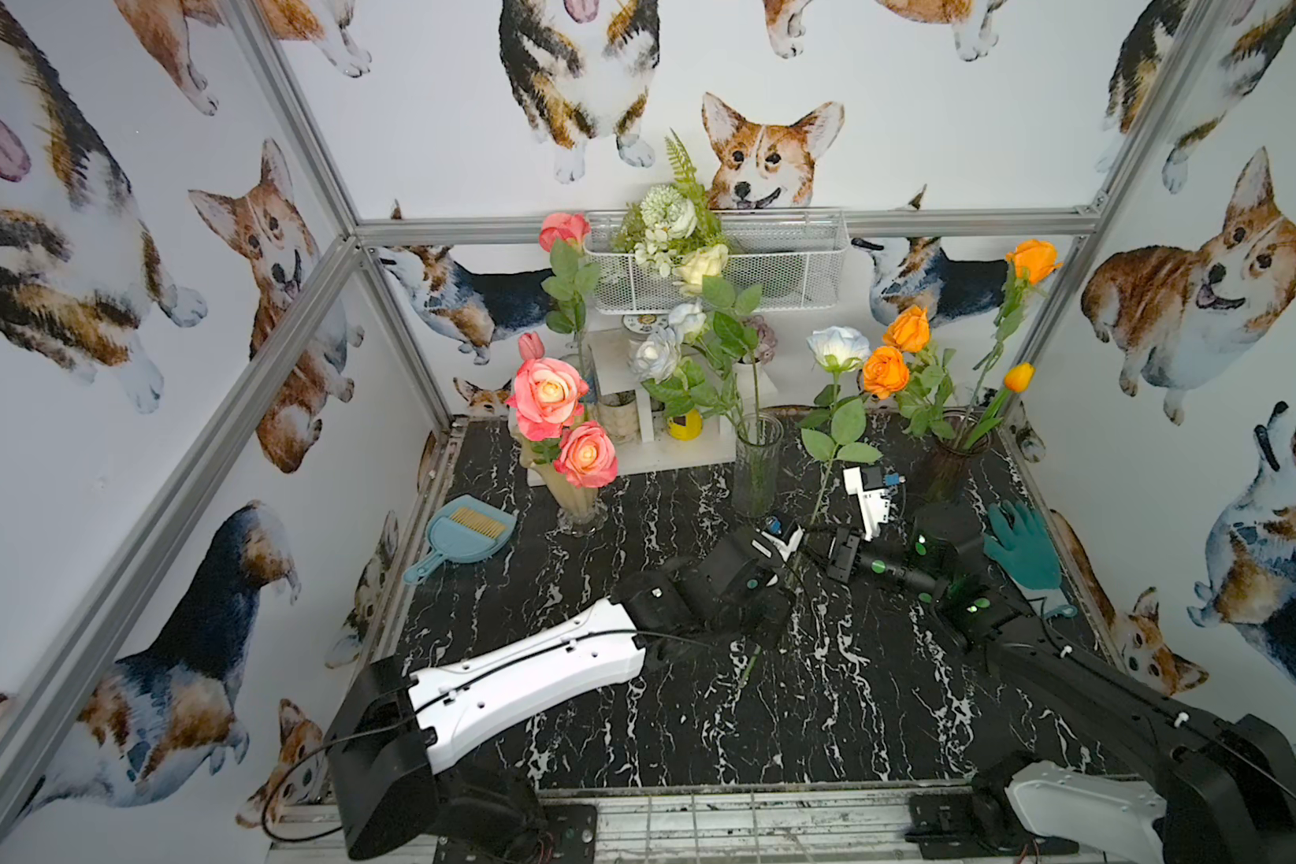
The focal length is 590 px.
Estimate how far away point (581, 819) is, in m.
0.770
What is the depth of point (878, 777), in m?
0.798
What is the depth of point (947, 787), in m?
0.802
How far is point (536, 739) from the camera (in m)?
0.833
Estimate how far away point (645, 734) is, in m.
0.838
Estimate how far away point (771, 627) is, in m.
0.663
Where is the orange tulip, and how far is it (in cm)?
(1019, 376), 85.7 cm
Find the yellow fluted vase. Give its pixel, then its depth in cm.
(581, 514), 104.0 cm
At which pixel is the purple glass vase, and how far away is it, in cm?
(950, 456), 91.8 cm
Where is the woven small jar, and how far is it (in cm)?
(618, 412), 113.6 cm
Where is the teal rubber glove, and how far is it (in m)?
(1019, 528), 1.037 m
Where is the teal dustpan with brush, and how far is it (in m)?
(465, 529), 1.046 m
